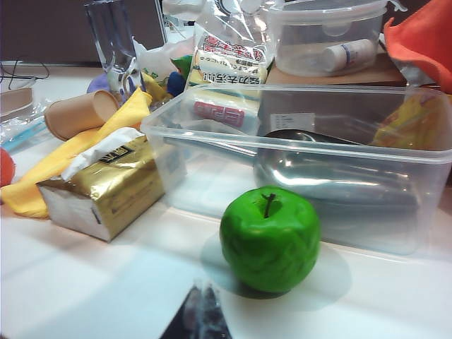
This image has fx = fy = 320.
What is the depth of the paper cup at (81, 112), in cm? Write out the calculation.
Real size: about 11.7 cm
Edges: (47, 126), (115, 99)
Size in pixels = sqrt((115 - 47)^2 + (126 - 99)^2) = 73 px
Depth = focal length * real size / size in pixels = 320 * 11.7 / 73 = 51.3 cm
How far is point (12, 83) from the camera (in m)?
0.973
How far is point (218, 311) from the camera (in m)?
0.252
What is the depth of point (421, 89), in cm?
32.3
